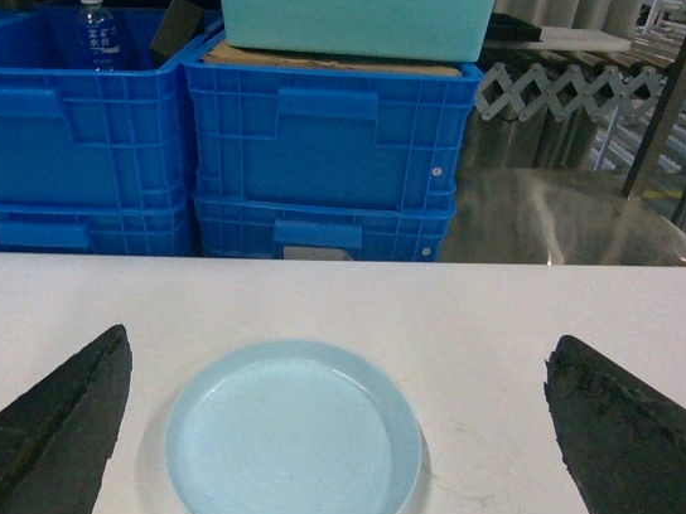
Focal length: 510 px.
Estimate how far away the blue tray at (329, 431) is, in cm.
38.4
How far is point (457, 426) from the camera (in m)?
0.40
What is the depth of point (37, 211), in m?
0.57
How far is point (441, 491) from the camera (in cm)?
34.7
